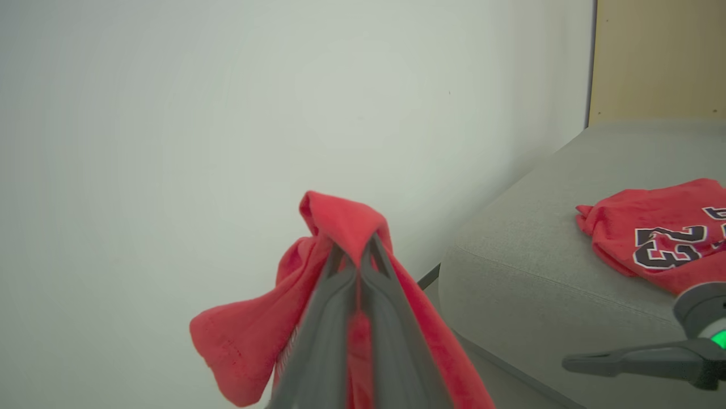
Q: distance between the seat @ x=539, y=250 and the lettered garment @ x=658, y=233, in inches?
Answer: 6.3 in
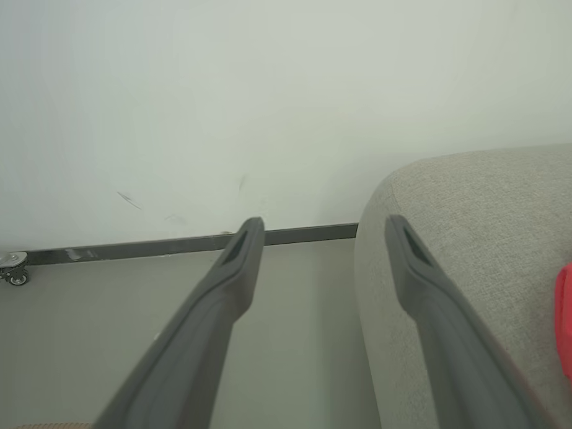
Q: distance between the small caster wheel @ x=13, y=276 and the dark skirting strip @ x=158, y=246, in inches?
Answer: 13.5 in
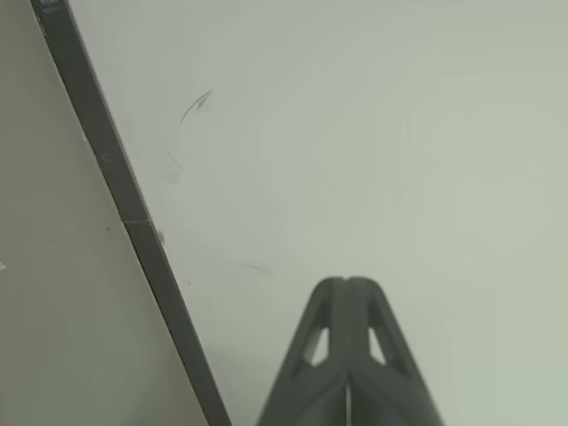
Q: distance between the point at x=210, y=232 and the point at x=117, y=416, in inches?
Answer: 11.2 in
